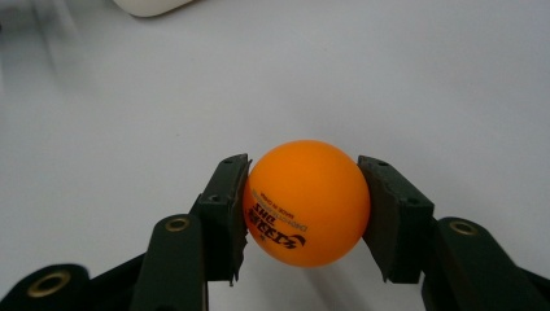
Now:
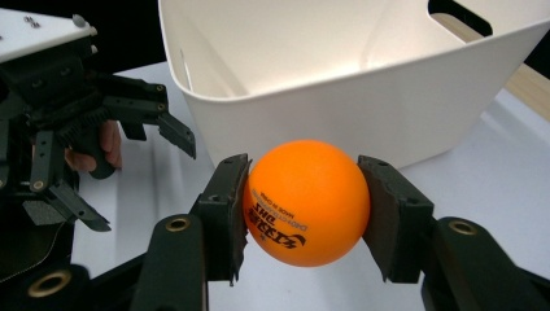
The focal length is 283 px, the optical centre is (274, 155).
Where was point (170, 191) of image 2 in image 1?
[60, 31]
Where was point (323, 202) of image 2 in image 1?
moved
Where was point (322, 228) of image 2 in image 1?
moved
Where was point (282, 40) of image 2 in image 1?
out of view
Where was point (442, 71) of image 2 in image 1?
out of view
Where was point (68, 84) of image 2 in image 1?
out of view
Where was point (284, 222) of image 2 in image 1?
moved
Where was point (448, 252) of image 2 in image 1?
on the gripper
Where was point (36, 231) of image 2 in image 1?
out of view
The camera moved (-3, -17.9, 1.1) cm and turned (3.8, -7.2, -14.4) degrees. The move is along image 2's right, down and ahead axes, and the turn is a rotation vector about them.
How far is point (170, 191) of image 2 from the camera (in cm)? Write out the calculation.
Match in image 1: (60, 31)
Lens distortion: small
With the camera's turn undone = (60, 31) rotated by (-3.8, 7.2, 14.4) degrees = (147, 21)
Shift in y = 21 - 191 = -170 px
Pixels from centre = 21 - 155 = -134 px
Depth = (focal length * move down - pixels from centre * move ahead) / shift = (283 * (-17.9) - (-134) * 1.1) / (-170) = (-5065.7 - (-147.4)) / (-170) = -4918.3 / (-170) = 28.9 cm
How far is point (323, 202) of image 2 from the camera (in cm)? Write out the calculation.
Match in image 1: it moved, so can't triangulate
Depth ~ 7.7 cm
